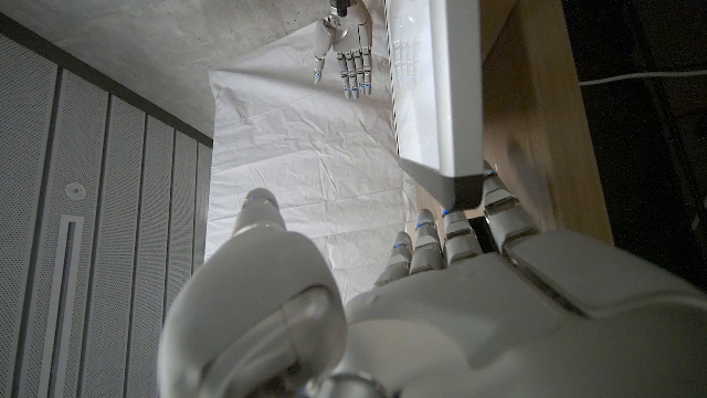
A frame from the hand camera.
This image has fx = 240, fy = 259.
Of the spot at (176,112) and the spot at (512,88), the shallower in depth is the spot at (512,88).
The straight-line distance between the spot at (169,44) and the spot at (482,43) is 1504 mm.
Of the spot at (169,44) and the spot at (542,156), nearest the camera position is the spot at (542,156).
